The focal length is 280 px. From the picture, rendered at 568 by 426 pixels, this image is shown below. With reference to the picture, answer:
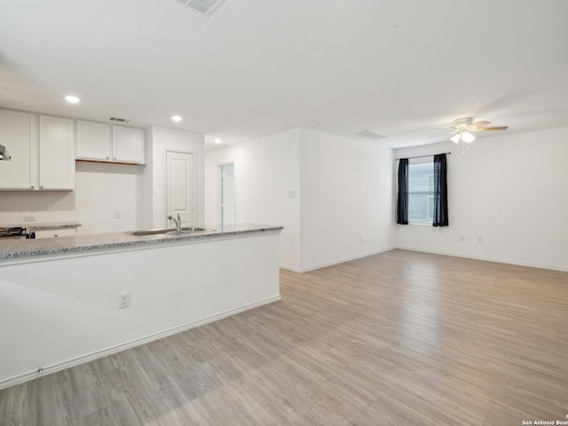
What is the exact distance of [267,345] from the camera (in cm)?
254

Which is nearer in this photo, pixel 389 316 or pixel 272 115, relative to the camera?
pixel 389 316

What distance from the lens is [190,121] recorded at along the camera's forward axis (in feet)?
14.7

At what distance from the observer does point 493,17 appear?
1.91m

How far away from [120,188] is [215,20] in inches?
155

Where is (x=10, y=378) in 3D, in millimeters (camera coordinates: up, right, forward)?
(-1163, -1920, 2022)

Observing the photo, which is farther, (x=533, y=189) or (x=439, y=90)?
(x=533, y=189)

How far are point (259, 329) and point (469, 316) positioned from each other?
2.32 meters

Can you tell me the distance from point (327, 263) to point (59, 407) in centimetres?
433

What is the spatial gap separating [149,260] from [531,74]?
13.5ft

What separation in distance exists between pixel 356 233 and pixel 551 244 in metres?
3.49

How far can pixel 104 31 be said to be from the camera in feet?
6.85

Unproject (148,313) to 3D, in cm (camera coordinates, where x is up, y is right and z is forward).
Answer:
(-92, -124, 262)

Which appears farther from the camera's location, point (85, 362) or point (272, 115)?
point (272, 115)

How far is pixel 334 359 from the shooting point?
2.30 meters

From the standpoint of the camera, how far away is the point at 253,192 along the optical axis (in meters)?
5.95

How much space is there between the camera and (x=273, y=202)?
5500 mm

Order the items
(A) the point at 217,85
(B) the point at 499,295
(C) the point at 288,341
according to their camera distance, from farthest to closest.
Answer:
(B) the point at 499,295
(A) the point at 217,85
(C) the point at 288,341

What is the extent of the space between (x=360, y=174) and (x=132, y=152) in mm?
4456

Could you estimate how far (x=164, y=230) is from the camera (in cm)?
329

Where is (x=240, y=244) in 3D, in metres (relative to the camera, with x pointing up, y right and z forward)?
(-0.37, -0.50, 3.27)

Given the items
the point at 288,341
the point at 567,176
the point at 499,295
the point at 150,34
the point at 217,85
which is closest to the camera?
the point at 150,34

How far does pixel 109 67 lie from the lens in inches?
104
